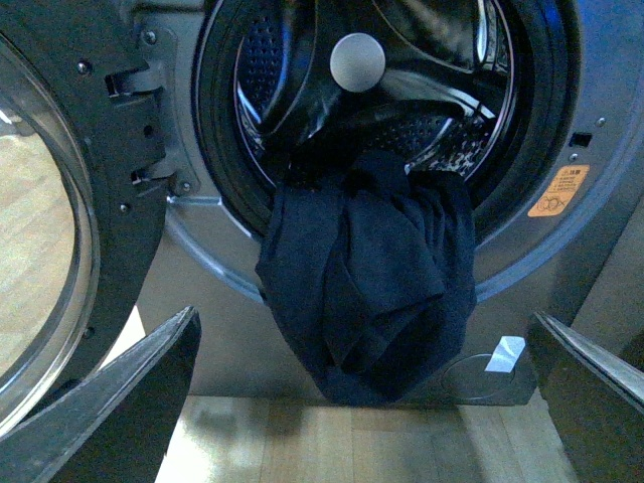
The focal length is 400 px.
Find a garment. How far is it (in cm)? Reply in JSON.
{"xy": [367, 273], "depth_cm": 42.4}
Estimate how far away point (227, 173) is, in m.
0.462
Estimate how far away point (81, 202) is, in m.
0.296
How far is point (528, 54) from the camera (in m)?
0.392
